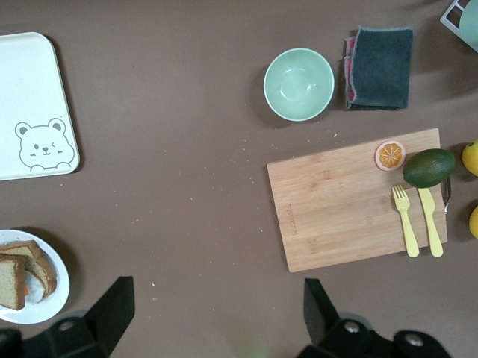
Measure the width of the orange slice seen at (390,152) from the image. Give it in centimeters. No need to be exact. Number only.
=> 6
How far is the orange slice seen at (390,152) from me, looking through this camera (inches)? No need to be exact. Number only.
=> 21
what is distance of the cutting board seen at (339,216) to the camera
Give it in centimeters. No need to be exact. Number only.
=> 58
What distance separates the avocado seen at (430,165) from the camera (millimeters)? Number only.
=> 494
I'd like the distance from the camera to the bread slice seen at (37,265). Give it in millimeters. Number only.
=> 608
